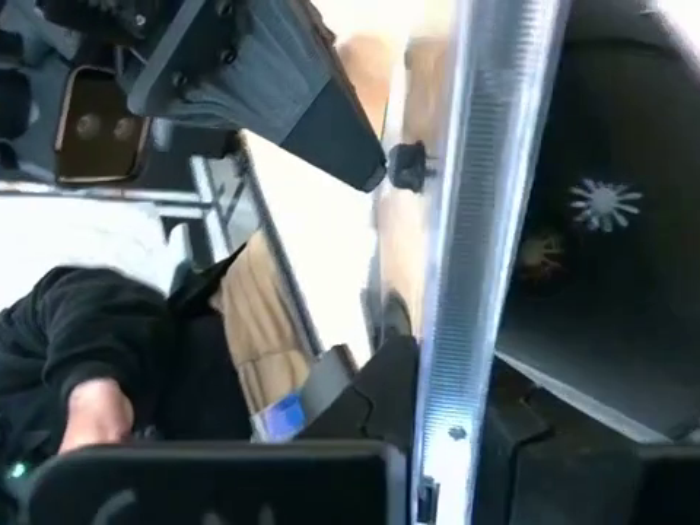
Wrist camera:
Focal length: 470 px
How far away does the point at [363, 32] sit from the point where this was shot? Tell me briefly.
Depth: 22 cm.
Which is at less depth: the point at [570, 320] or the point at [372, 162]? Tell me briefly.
It's the point at [570, 320].
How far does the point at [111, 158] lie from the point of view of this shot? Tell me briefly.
It's 19 cm away.
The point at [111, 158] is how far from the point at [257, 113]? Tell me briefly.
7 cm or so.
